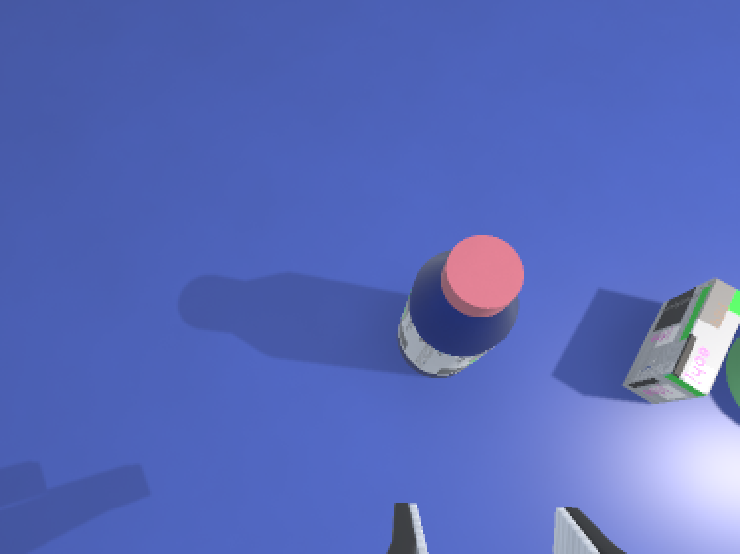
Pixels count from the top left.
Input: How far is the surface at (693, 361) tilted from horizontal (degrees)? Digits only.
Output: 1
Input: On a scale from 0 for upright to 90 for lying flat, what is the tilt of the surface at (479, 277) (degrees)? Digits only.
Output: 90
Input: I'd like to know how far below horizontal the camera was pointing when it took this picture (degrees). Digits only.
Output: 70
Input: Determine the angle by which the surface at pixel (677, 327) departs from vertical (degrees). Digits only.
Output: 0
